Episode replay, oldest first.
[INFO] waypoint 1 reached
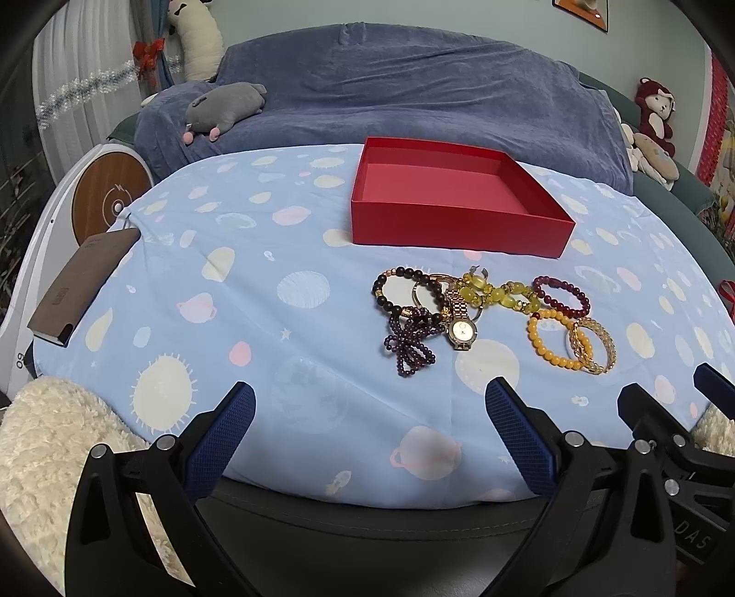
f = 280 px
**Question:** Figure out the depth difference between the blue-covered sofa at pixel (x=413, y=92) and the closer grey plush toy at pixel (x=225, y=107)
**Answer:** 163 mm behind.

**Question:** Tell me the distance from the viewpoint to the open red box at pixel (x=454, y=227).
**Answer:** 257 mm, roughly.

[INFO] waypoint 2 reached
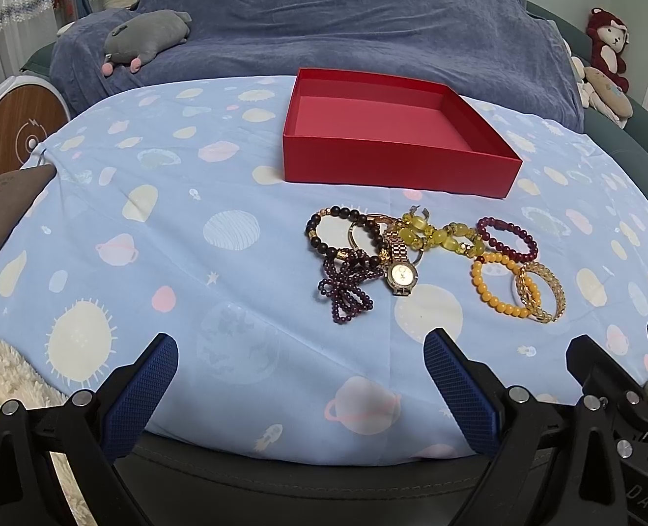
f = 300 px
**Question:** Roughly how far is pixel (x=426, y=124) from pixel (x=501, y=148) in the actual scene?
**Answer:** Close to 137 mm.

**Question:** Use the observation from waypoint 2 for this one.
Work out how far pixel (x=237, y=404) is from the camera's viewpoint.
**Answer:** Roughly 148 mm from the viewpoint.

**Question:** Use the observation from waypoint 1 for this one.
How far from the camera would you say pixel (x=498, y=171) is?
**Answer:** Somewhere near 423 mm.

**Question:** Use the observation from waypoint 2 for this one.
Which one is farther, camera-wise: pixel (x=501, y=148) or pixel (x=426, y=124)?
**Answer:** I'd go with pixel (x=426, y=124).

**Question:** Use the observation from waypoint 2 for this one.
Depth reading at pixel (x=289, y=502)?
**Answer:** Depth: 114 mm.

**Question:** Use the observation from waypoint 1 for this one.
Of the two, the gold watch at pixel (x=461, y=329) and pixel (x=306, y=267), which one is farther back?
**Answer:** Pixel (x=306, y=267) is the more distant one.

